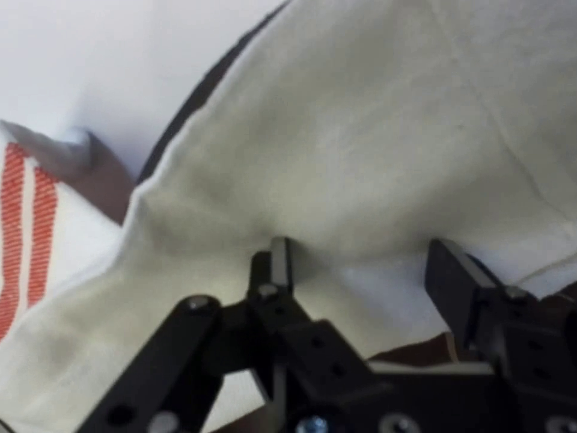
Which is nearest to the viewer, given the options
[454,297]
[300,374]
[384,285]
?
[300,374]

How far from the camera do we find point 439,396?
90 mm

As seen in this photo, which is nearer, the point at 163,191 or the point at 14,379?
the point at 163,191

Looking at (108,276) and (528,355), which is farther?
(108,276)

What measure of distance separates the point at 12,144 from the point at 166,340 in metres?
0.084

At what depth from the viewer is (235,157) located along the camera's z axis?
0.447 feet

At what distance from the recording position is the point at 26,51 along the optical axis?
19.0cm

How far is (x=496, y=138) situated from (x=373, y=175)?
0.125ft

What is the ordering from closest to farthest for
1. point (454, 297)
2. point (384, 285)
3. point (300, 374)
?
point (300, 374) < point (454, 297) < point (384, 285)

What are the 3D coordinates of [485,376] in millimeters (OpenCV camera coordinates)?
(42, 34, 96)

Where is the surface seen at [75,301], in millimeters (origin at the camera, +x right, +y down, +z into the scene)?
(-67, 27, 138)

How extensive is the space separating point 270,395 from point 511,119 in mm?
106

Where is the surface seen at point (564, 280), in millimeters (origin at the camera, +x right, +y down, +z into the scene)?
(96, 22, 156)

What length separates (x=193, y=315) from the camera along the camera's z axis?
0.368ft

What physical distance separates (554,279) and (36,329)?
177mm

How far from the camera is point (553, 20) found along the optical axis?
116mm

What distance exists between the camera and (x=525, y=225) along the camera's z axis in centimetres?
15.4

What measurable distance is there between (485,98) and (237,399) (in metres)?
0.145

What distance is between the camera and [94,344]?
0.152 meters

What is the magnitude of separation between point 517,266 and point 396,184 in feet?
0.185

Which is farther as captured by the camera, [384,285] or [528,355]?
[384,285]

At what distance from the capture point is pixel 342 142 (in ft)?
0.460

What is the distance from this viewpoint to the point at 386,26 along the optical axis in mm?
116
